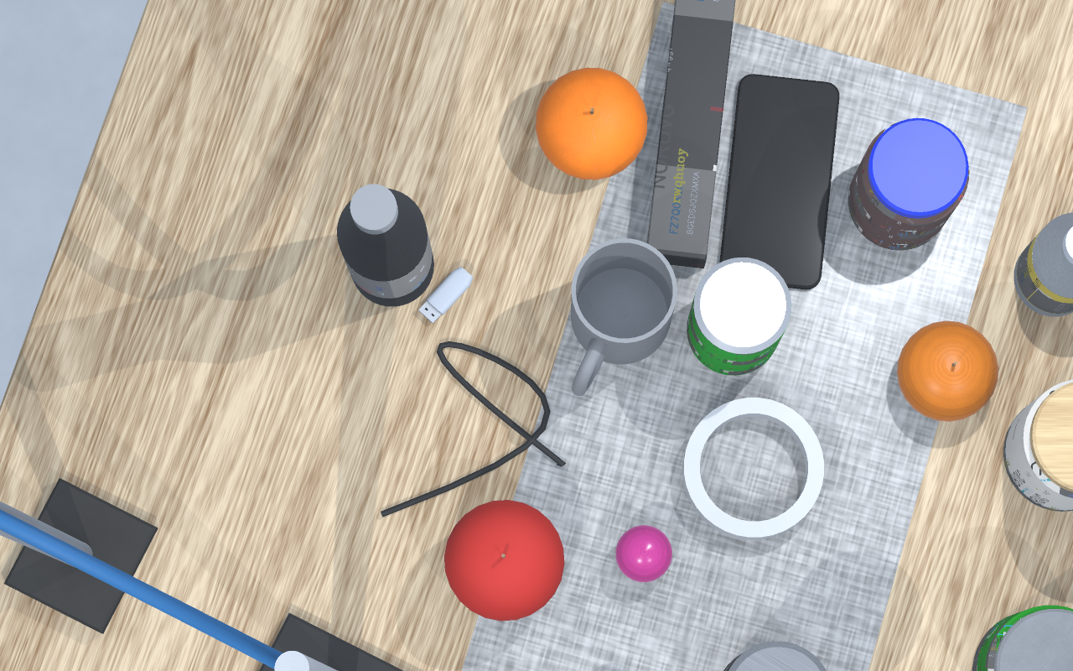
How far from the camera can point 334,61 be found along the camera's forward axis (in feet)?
7.374

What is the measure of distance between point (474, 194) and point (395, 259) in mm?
178

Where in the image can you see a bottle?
[386,246]

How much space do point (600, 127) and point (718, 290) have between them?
0.506ft

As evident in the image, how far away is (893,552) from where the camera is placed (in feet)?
7.200

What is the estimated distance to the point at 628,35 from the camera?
224.9cm

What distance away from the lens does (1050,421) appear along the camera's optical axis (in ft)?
6.843

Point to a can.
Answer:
(738, 315)

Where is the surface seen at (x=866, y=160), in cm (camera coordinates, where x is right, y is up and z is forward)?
(22.4, 11.9, 211.9)

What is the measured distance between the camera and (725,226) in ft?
7.283

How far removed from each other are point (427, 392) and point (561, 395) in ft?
0.313

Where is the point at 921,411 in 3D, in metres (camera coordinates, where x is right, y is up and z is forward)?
(0.268, -0.053, 2.171)

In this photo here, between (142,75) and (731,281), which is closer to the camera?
(731,281)

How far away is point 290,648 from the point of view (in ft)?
7.132

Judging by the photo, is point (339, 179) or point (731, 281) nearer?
point (731, 281)

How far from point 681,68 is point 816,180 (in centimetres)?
12.7

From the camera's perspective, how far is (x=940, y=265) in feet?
7.293

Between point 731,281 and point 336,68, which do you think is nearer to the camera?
point 731,281

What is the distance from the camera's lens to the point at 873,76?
7.357ft
